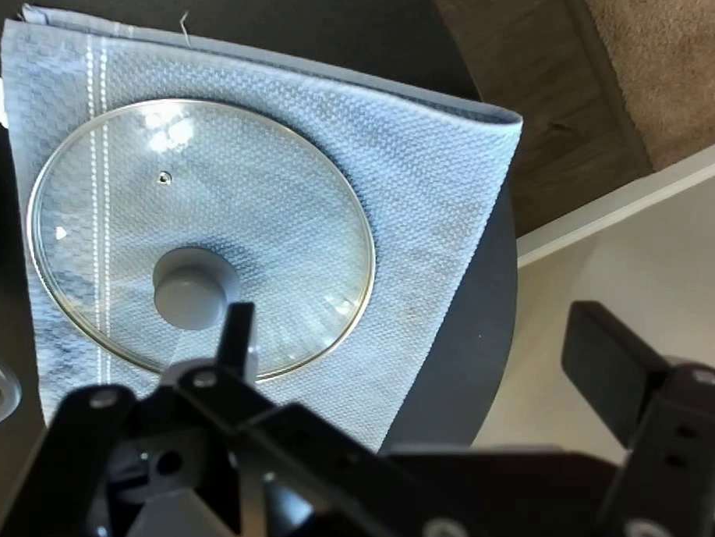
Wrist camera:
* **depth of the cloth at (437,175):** 41 cm
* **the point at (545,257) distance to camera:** 133 cm
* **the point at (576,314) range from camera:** 16 cm
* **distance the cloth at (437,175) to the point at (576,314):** 26 cm
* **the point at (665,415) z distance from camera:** 10 cm
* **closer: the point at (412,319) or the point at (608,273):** The point at (412,319)
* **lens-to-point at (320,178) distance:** 40 cm
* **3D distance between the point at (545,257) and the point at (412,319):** 93 cm
